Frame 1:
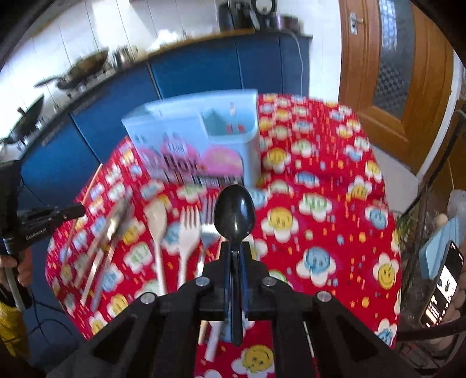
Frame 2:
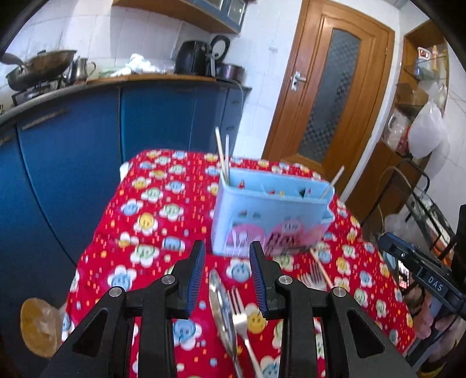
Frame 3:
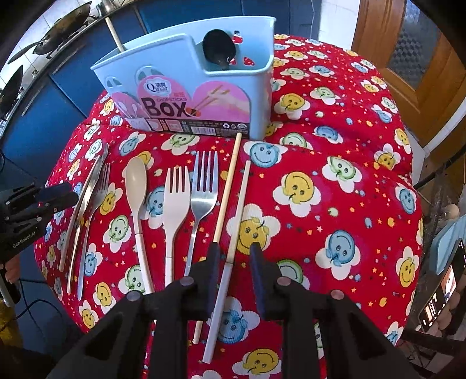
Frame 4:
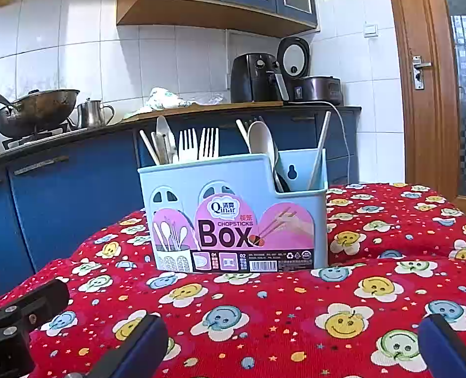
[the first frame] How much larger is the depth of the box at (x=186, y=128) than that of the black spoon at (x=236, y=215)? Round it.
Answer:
The box at (x=186, y=128) is farther by 5 centimetres.
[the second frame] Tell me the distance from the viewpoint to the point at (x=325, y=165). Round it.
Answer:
Around 144 centimetres.
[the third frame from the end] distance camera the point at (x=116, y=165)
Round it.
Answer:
The camera is 59 centimetres from the point at (x=116, y=165).
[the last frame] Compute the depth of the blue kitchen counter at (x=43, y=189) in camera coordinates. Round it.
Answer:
It's roughly 68 centimetres from the lens.
